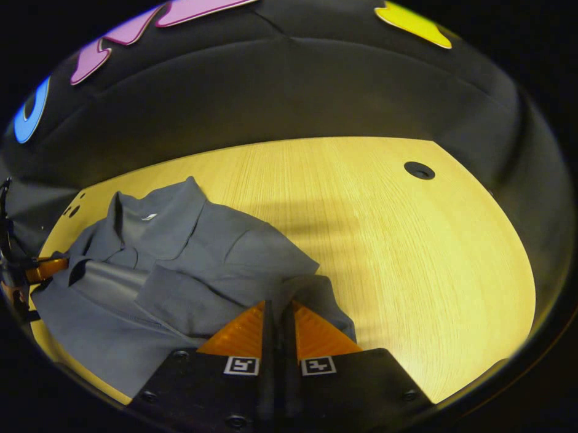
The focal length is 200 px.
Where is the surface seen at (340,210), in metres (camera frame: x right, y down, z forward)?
(0.057, -0.008, 0.213)

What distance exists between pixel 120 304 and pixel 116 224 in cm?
15.6

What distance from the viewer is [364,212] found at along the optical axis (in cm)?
20.7

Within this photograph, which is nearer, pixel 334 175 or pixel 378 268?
pixel 378 268

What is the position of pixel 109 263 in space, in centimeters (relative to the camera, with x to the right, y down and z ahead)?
(-23.5, 7.0, 17.2)

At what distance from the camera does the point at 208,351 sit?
67mm

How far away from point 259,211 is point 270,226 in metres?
0.038

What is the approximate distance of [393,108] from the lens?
0.934 ft

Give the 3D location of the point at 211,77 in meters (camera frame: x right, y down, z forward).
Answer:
(-0.117, -0.255, 0.222)

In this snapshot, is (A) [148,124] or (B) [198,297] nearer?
(B) [198,297]

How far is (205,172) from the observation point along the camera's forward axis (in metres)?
0.306

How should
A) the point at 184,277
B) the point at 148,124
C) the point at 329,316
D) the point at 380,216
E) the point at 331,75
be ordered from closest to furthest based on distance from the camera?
the point at 329,316
the point at 184,277
the point at 380,216
the point at 331,75
the point at 148,124

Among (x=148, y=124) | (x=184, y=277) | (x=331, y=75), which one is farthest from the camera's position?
(x=148, y=124)

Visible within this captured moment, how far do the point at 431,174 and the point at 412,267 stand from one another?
20.0cm

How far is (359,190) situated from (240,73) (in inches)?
10.61

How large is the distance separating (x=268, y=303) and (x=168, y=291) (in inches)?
3.95

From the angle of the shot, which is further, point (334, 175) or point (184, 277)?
point (334, 175)

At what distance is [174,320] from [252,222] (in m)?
0.133

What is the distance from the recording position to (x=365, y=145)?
12.54 inches

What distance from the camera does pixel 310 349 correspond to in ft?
0.242

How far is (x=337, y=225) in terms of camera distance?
0.198 metres

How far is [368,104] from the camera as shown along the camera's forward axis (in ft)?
0.929

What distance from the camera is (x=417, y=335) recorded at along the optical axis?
105 millimetres
